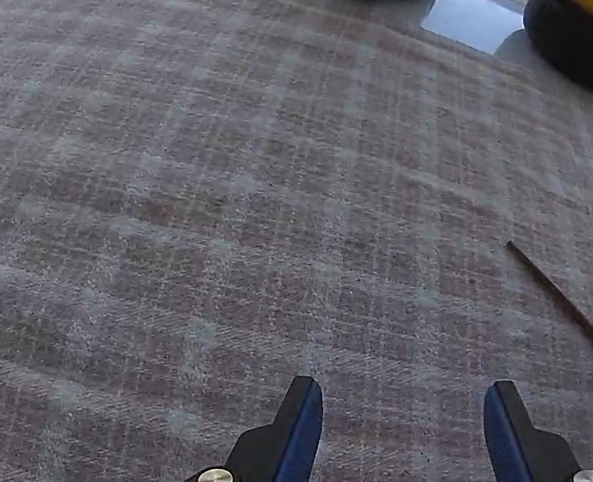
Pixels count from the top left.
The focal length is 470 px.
**Question:** Could you tell me how far apart point (402, 142) and point (222, 65) really are?
**Answer:** Around 12.3 centimeters.

**Question:** What's the distance from my viewpoint to point (402, 142)?
**Answer:** Around 27.4 centimeters.

**Question:** the depth at point (478, 372)?
**Answer:** Around 19.8 centimeters.

**Question:** What distance separates point (381, 431) from the camera?
**Answer:** Around 17.6 centimeters.

**Question:** Let me know the depth of point (11, 239).
**Answer:** Around 19.1 centimeters.

**Question:** I want to know how far point (478, 372) is from point (381, 431).
**Answer:** Around 5.7 centimeters.

**Question:** what's the real distance point (157, 350) to point (11, 239)
**Answer:** Around 9.1 centimeters.

**Question:** What's the depth to point (157, 350)?
**Answer:** Around 17.8 centimeters.

